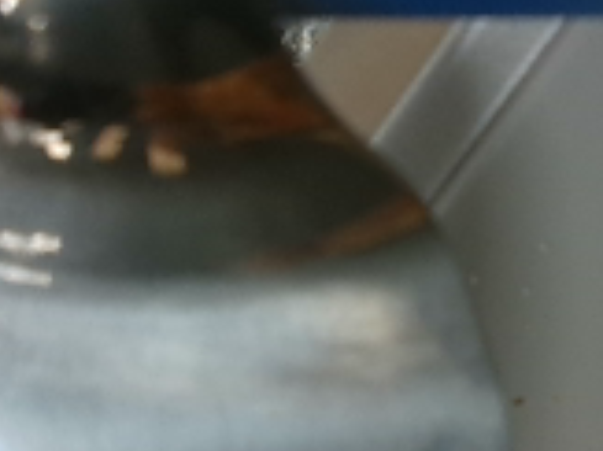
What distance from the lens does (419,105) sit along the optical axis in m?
0.117

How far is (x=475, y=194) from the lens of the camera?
0.121m

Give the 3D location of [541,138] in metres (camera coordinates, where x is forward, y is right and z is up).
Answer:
(0.120, 0.026, 0.009)

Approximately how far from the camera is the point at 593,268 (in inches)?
4.90

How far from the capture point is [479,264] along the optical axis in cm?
12.4

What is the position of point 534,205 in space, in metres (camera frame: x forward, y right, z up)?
(0.122, 0.025, 0.002)

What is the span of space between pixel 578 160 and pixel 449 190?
14mm

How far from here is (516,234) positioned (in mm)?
123

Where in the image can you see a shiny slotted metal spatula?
[175,434]

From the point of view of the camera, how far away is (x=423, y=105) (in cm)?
11.7

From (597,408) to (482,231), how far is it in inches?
1.04

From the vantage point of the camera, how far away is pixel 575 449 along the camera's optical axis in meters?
0.131

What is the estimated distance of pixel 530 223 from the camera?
12.3 cm
